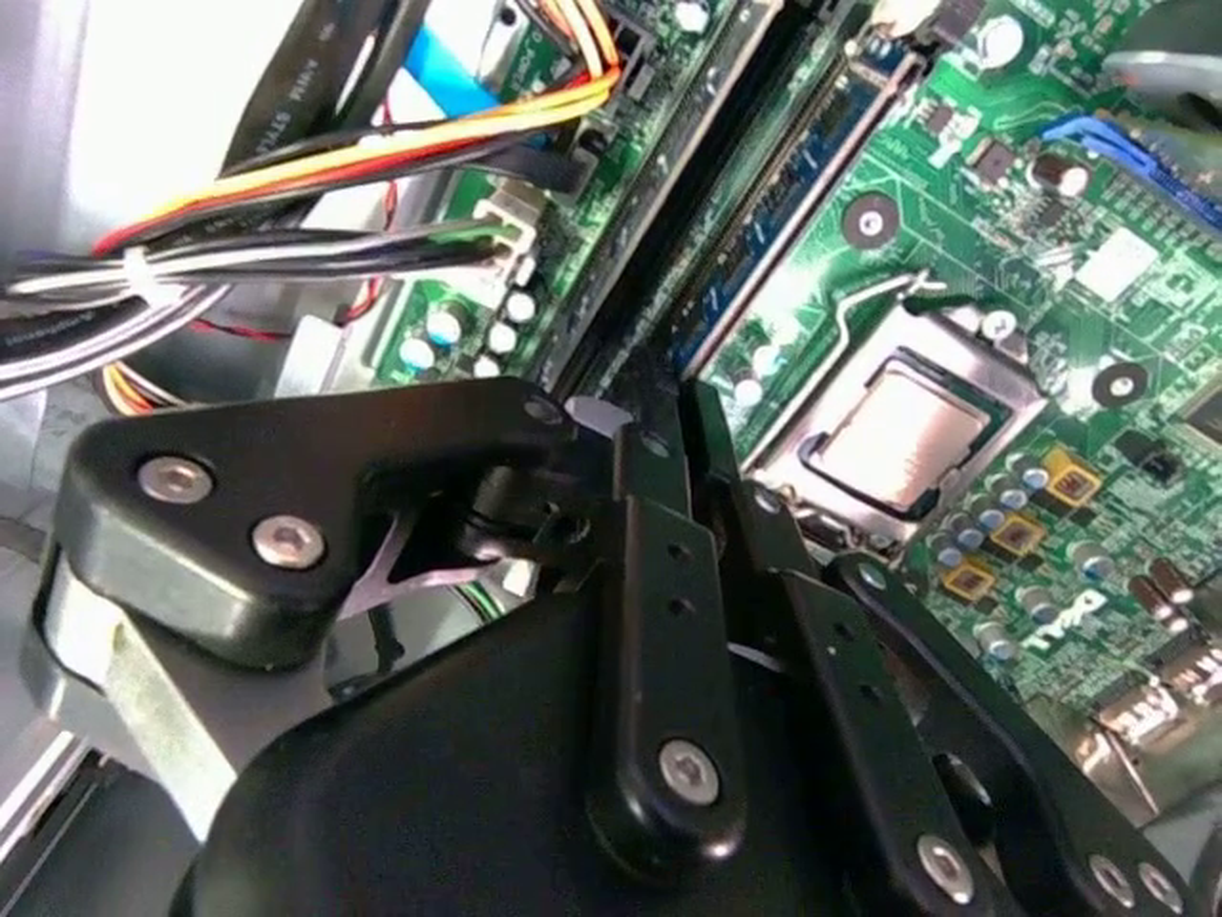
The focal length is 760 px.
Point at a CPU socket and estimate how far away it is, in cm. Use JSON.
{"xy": [881, 449], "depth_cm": 18.3}
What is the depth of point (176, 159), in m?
0.18
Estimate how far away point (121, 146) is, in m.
0.18
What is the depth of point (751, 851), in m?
0.07
